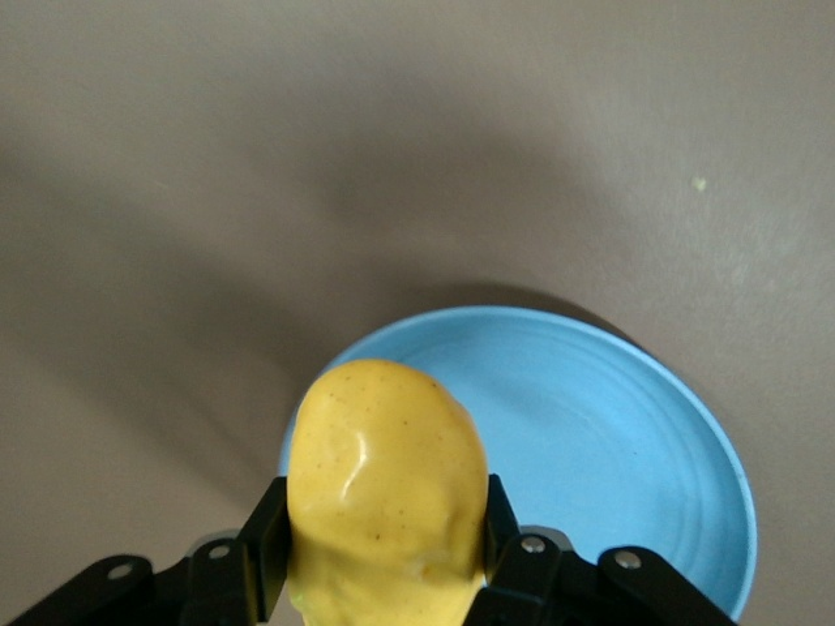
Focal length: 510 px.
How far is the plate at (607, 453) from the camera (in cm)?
18.9
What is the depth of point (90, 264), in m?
0.255
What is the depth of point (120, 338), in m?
0.261
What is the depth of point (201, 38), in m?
0.212
